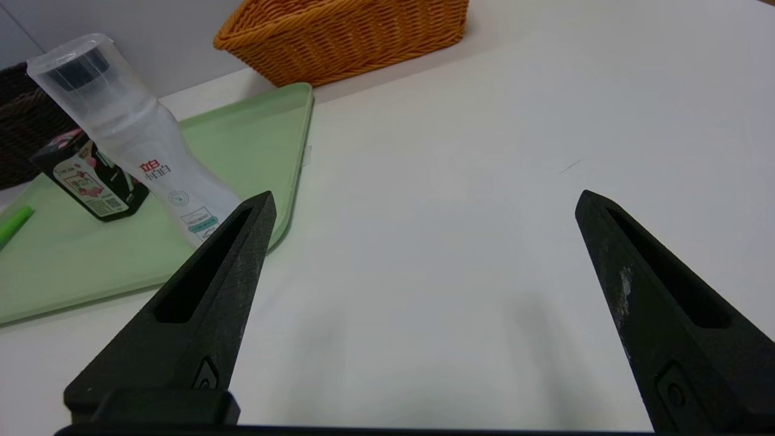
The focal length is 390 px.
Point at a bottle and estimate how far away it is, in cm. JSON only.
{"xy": [82, 73], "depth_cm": 18.4}
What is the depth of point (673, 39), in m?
0.307
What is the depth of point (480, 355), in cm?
18.0
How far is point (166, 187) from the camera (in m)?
0.228
